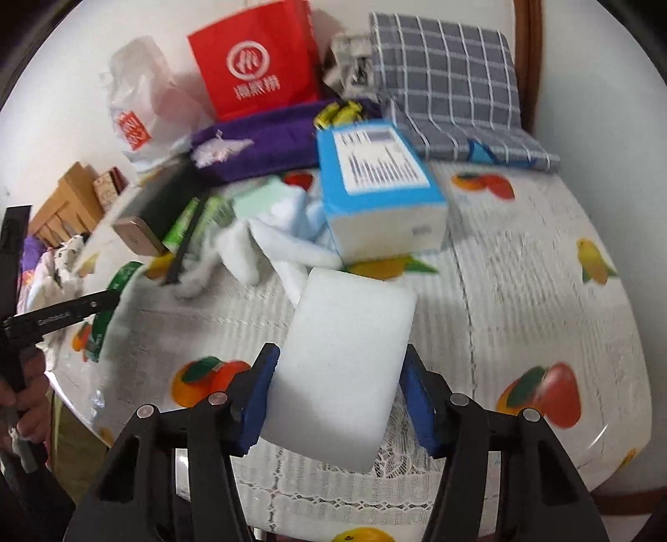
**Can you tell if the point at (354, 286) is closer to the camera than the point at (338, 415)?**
No

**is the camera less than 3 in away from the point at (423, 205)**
No

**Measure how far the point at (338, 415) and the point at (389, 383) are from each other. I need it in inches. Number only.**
1

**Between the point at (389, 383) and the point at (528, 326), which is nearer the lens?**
point at (389, 383)

